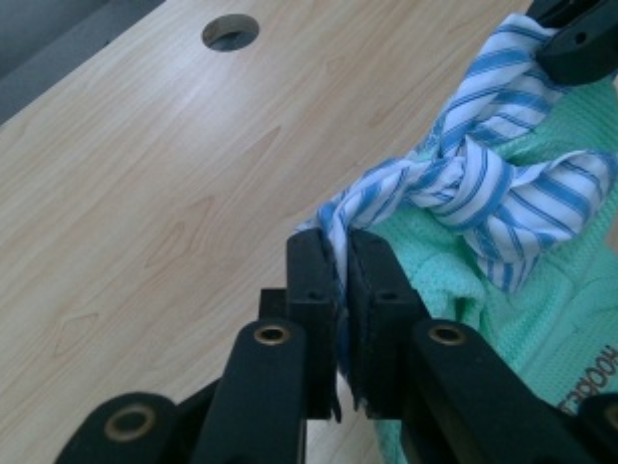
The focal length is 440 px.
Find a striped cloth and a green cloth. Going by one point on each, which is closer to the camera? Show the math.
Striped cloth: at (518, 207), depth: about 10.9 cm
Green cloth: at (590, 310), depth: about 20.4 cm
Depths: 10.9 < 20.4
Closer: striped cloth
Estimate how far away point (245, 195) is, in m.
0.281
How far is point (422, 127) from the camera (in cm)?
29.5
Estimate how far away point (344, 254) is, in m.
0.092
